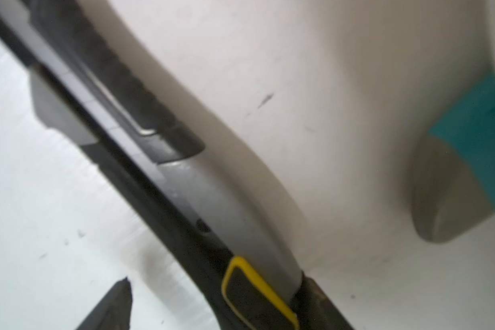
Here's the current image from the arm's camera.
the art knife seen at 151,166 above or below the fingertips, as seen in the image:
above
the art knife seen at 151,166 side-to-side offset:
0.017 m left
